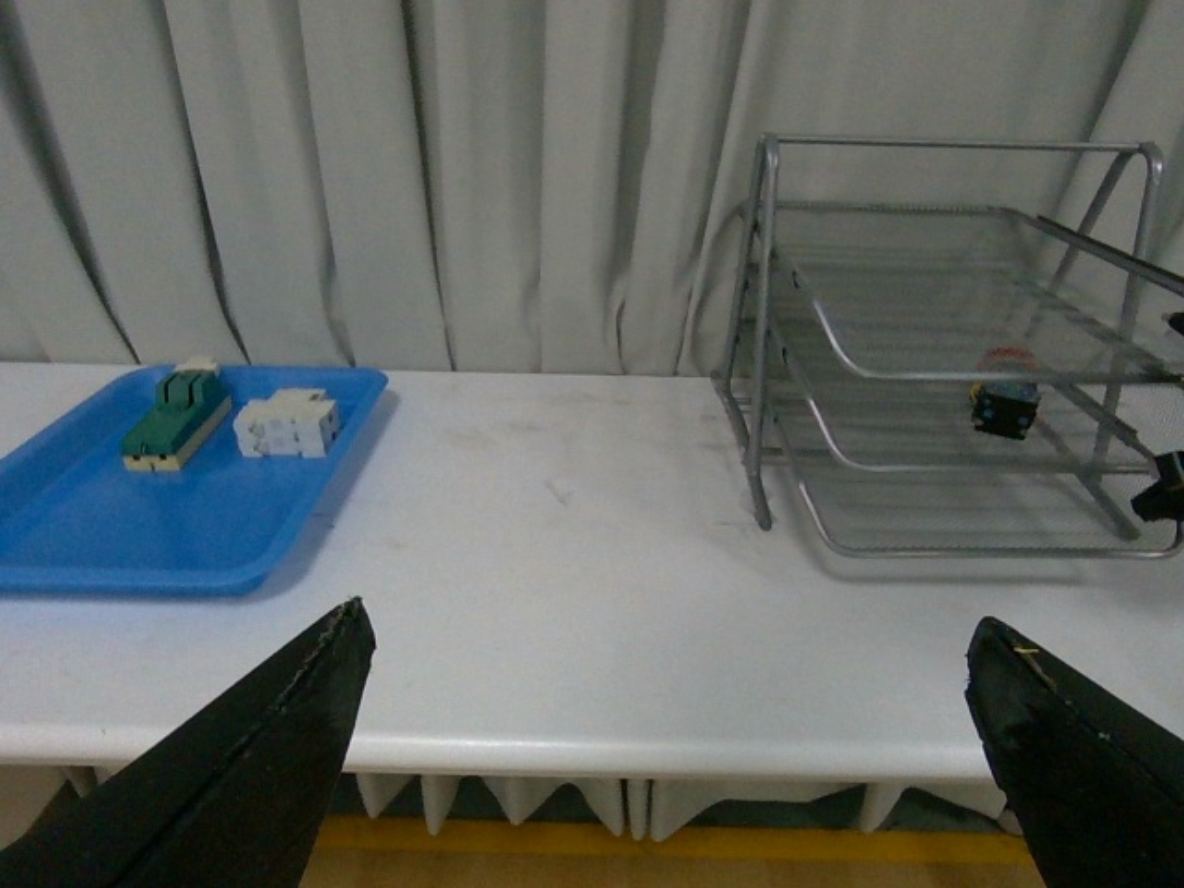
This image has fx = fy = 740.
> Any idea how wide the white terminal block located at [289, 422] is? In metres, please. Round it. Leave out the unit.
0.09
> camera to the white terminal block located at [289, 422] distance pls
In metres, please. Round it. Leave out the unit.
0.62
